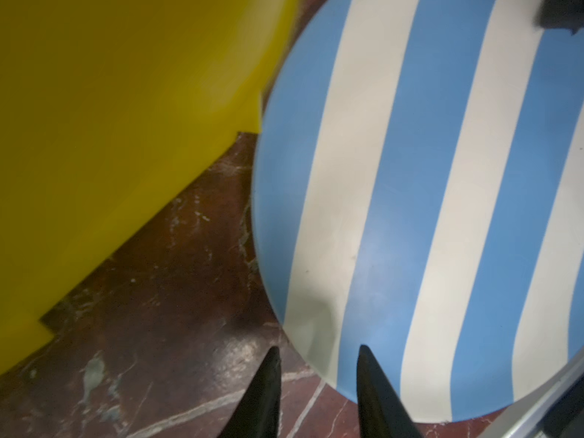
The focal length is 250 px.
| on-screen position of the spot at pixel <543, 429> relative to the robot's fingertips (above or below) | below |
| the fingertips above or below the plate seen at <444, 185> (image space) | below |
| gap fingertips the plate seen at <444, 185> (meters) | 0.088 |
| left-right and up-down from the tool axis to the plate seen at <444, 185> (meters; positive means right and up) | (0.059, 0.048) |
